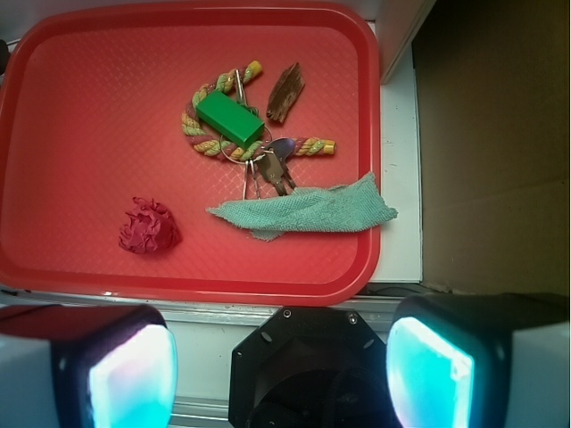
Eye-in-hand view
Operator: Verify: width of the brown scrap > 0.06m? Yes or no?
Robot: No
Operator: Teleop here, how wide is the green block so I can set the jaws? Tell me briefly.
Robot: Maybe 0.034m.
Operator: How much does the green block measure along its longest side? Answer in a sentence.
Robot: It's about 0.064m long.
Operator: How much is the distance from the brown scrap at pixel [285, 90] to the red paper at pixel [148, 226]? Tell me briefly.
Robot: Close to 0.183m.
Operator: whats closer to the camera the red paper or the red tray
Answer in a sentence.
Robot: The red paper is the nearer one.
